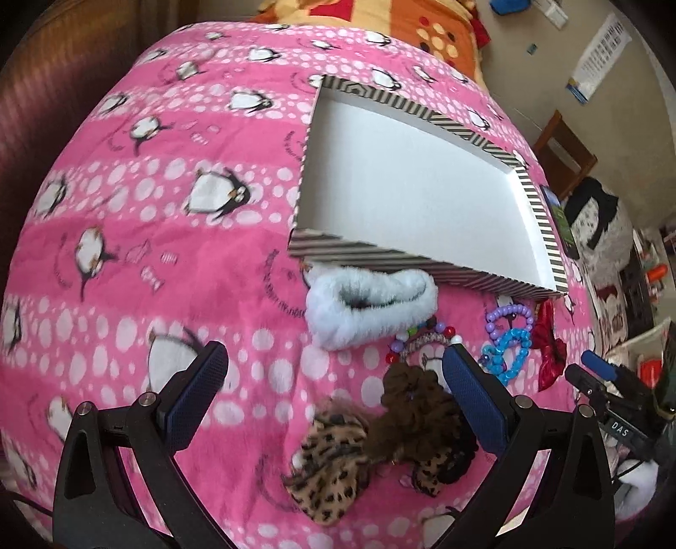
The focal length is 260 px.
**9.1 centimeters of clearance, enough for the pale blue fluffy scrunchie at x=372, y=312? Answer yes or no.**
Yes

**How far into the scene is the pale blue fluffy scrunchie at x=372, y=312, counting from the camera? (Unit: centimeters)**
Depth: 13.6 centimeters.

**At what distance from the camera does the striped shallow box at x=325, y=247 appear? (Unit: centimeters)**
16.8 centimeters or so.

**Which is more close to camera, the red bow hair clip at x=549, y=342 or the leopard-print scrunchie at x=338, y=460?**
The leopard-print scrunchie is closer.

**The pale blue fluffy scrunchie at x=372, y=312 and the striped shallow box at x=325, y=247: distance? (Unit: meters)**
approx 0.056 meters

